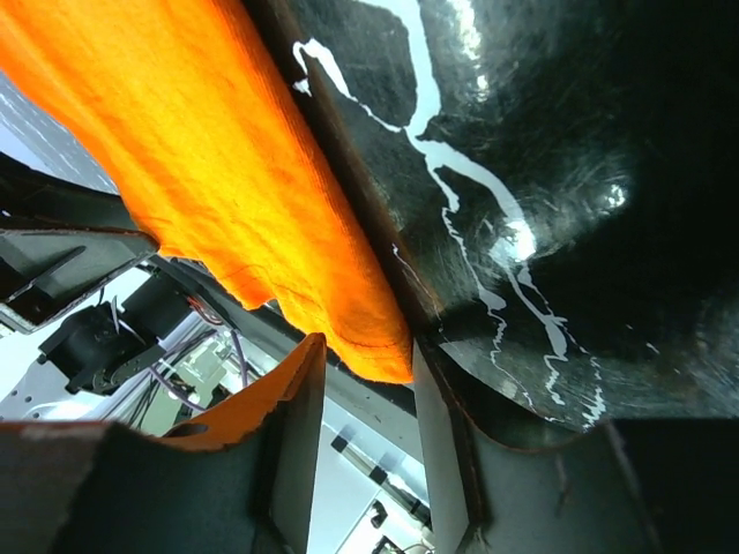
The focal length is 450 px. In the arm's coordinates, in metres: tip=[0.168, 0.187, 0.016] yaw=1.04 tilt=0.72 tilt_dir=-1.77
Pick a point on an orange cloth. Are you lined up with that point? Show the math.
Orange cloth: pixel (168, 87)
Where the gripper would land if it went straight down: (368, 340)
Gap right in the picture ~ -0.066 m
Gap up in the picture ~ 0.065 m
Picture right, in the arm's axes = (cos(yaw), sin(yaw)) = (cos(1.04), sin(1.04)) = (0.506, 0.862)
Picture up, in the arm's axes = (-sin(yaw), cos(yaw)) = (-0.862, 0.506)
Move = gap right * picture right + gap up * picture up = -0.066 * (0.506, 0.862) + 0.065 * (-0.862, 0.506) = (-0.089, -0.024) m
Target = tip + move = (0.168, 0.187) + (-0.089, -0.024) = (0.079, 0.163) m
Distance to move = sqrt((-0.089)**2 + (-0.024)**2) = 0.092 m
Lined up (within 0.02 m)? 0.092 >= 0.02, so no
